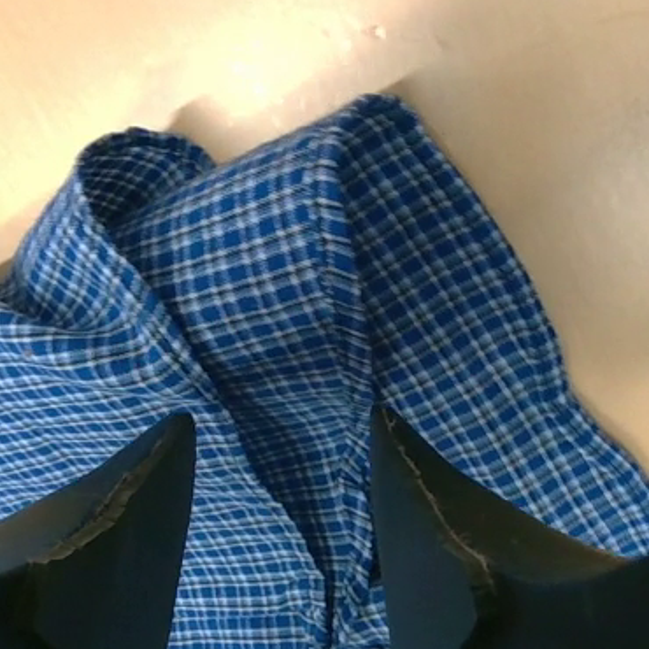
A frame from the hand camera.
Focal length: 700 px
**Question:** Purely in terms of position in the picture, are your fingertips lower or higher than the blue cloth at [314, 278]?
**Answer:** lower

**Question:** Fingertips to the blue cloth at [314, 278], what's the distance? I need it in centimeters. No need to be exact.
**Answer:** 3

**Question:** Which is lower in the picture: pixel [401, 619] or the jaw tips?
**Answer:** pixel [401, 619]

